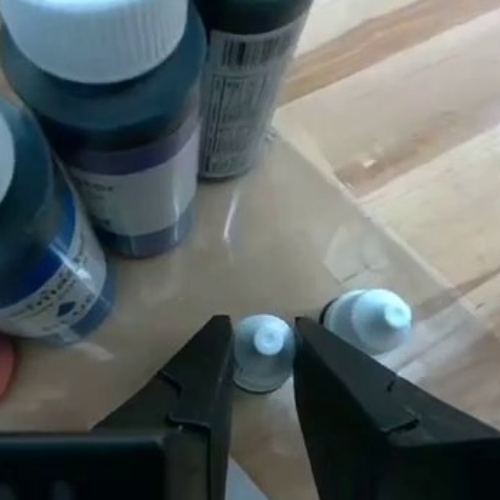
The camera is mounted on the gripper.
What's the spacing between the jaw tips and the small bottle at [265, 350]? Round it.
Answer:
1 cm.
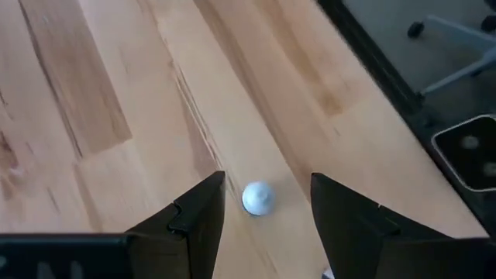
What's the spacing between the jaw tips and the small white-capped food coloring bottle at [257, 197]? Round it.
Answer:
2 cm.
